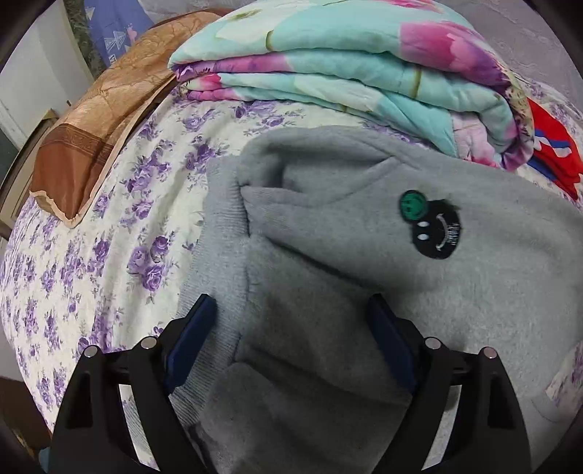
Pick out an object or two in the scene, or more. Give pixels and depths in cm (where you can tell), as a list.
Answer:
- floral bed sheet [120, 226]: 16.1 cm
- brown pillow [102, 127]

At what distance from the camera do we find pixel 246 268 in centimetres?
11.3

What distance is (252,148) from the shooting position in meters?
0.121

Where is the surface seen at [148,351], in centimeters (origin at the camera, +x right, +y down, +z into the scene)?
(-5.2, 4.1, 6.3)

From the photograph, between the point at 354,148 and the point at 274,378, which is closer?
the point at 274,378

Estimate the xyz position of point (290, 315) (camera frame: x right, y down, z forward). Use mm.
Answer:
(0, 36, 104)

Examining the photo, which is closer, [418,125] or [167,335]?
[167,335]

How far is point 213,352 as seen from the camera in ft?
0.328

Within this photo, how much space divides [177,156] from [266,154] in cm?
12.5

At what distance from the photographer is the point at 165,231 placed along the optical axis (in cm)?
16.1

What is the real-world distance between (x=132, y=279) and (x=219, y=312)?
0.089 meters

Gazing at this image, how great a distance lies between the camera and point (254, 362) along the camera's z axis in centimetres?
9.9

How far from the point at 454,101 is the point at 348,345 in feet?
0.684

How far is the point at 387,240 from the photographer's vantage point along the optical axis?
10.7 cm

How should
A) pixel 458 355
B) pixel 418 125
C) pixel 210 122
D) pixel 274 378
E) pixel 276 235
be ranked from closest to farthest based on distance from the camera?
pixel 458 355 < pixel 274 378 < pixel 276 235 < pixel 418 125 < pixel 210 122

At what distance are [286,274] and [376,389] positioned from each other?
0.248 ft

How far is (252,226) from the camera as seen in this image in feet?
0.400

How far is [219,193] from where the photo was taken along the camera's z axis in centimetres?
12.8
